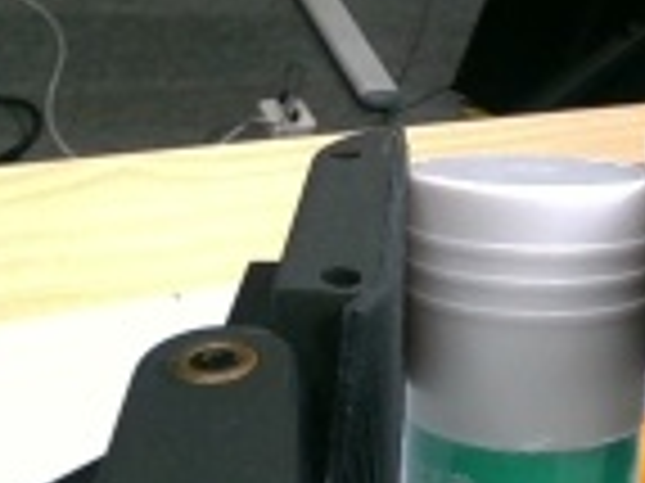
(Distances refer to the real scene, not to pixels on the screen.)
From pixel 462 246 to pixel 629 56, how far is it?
1.353 m

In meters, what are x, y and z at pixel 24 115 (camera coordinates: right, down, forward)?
(-0.397, -0.173, 1.393)

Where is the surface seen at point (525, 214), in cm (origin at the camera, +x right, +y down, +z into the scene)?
(2.0, -0.3, 9.2)

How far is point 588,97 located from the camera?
4.591ft

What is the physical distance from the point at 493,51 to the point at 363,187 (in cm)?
142.4

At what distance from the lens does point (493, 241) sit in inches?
3.66

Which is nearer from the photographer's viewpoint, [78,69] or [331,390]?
[331,390]

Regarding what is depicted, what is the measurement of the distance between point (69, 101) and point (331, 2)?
50.0cm

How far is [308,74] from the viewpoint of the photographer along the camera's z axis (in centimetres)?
159.2

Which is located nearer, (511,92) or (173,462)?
(173,462)

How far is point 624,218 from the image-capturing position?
0.308 feet

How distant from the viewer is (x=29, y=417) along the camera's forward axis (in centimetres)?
30.6

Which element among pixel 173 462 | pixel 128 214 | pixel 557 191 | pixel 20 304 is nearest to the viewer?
pixel 173 462

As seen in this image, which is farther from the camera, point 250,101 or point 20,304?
point 250,101

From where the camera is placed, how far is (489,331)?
0.308 ft

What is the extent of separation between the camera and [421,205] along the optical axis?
0.096 m

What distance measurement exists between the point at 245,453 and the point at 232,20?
164.3 centimetres

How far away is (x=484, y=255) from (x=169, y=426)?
1.49 inches

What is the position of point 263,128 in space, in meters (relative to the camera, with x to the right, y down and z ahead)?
(-0.081, -0.167, 1.466)

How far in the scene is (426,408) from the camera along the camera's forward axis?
9.8cm

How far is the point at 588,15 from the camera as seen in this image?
1.355 meters

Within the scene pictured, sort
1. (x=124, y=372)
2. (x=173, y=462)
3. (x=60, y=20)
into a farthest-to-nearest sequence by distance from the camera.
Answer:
1. (x=60, y=20)
2. (x=124, y=372)
3. (x=173, y=462)
